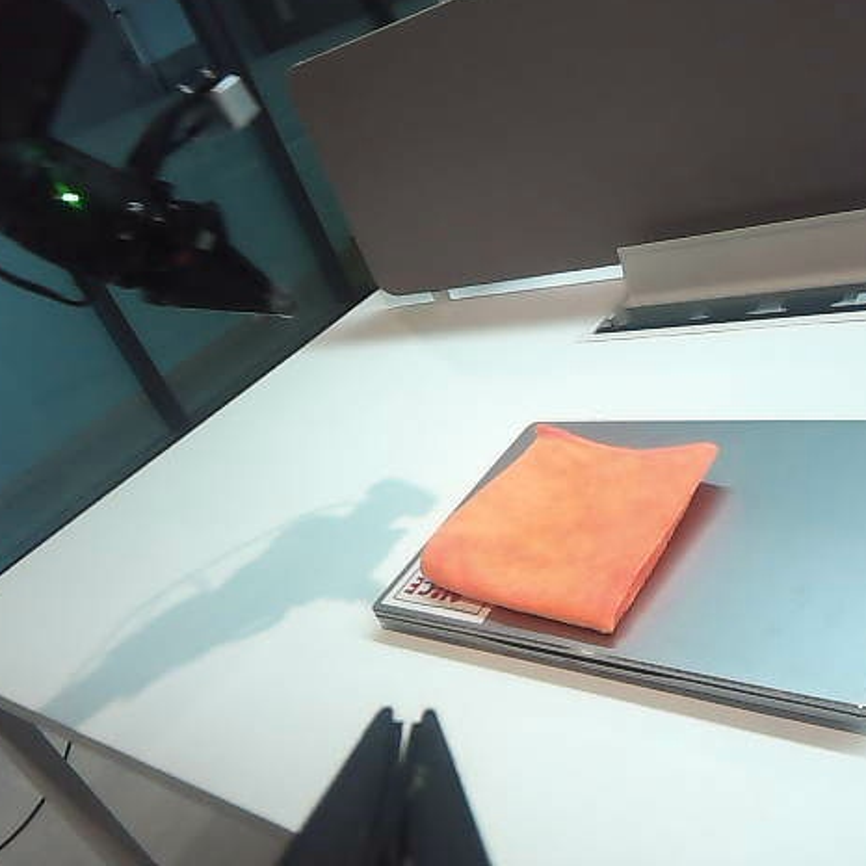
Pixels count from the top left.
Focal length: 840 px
- the orange rag left/right from fingers (cm): right: 5.1
- end effector tip to the silver-grey laptop distance (cm): 39.1
